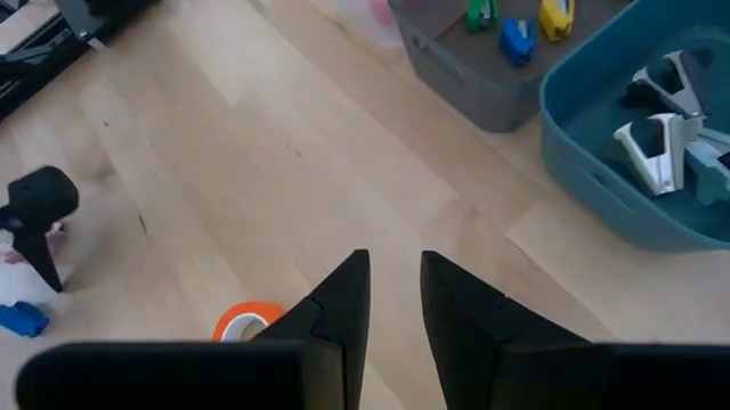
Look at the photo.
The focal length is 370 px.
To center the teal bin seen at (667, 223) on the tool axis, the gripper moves 15 centimetres right and 2 centimetres down.
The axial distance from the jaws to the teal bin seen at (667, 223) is 8 centimetres.
